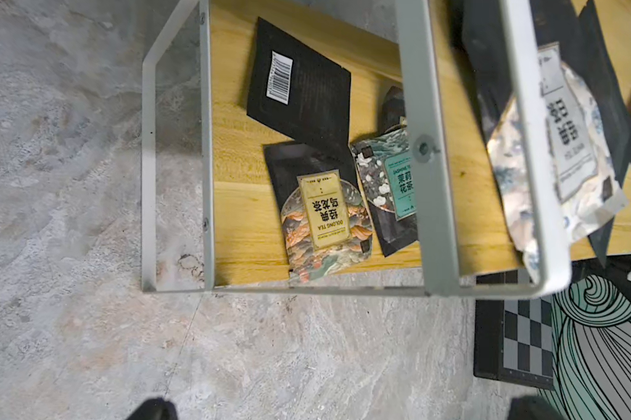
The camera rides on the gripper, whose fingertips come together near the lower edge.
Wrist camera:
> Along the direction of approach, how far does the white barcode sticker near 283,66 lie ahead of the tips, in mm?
About 239 millimetres, forward only.
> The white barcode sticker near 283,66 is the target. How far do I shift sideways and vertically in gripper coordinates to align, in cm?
It's 4.3 centimetres left and 2.3 centimetres up.
